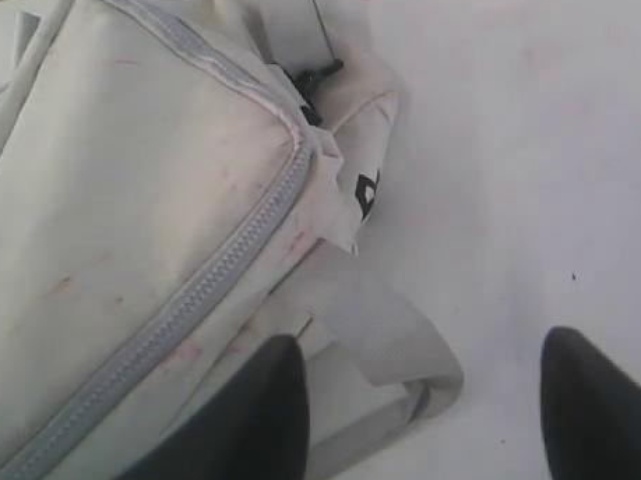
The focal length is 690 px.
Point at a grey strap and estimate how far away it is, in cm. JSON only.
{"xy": [298, 42], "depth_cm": 44.3}
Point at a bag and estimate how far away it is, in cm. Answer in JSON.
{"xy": [161, 219], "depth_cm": 31.4}
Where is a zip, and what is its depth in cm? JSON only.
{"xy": [217, 276], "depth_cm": 29.5}
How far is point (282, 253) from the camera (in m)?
0.31
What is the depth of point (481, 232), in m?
0.40
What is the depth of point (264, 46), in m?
0.45
